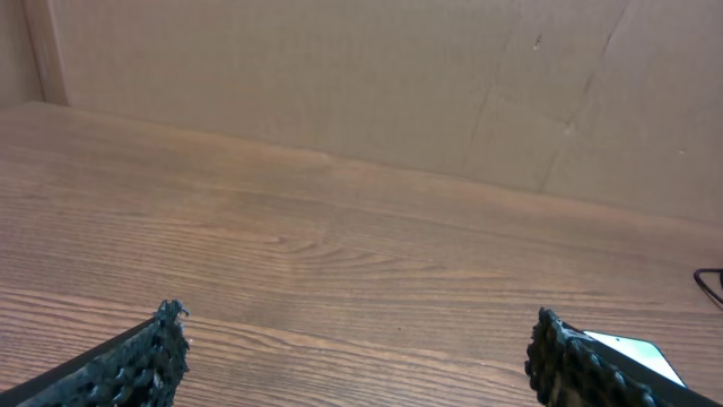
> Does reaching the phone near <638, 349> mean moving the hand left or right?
right
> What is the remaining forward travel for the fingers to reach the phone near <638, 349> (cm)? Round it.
17 centimetres
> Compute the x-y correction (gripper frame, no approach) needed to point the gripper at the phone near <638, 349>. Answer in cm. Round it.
right: 26 centimetres / down: 20 centimetres
